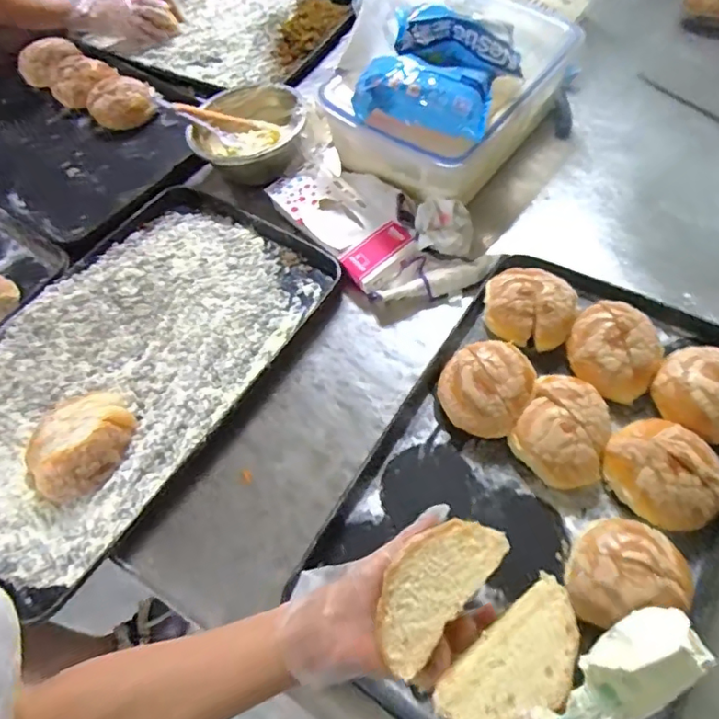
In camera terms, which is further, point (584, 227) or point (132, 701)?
point (584, 227)

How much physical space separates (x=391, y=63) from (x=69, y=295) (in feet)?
1.95

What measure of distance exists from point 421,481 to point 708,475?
0.33m

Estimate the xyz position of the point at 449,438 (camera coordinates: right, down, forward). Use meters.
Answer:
(0.119, 0.099, 0.727)

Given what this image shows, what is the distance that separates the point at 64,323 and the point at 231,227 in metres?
0.28

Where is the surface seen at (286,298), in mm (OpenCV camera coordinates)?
(-108, -96, 846)

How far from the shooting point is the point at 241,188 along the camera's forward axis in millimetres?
995

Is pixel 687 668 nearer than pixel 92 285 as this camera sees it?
Yes

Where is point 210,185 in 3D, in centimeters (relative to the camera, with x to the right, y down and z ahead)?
(-26.6, -31.9, 100.3)

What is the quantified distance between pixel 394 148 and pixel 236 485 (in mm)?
539

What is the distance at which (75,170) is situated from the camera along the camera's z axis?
3.506ft

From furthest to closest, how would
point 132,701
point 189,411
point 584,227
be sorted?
1. point 584,227
2. point 189,411
3. point 132,701

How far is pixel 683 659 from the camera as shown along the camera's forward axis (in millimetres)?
345

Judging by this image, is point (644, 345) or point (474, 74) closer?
point (644, 345)

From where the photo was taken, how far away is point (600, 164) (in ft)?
2.96

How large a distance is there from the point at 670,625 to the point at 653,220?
2.237ft

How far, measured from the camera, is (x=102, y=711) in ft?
1.37

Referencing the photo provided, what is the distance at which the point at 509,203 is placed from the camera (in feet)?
3.01

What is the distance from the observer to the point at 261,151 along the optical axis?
0.94 metres

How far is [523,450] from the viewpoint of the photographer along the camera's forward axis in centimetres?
67.5

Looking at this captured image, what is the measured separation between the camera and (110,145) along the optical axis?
107.7cm

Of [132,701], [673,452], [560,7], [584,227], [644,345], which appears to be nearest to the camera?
[132,701]

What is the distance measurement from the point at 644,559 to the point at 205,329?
62.7cm
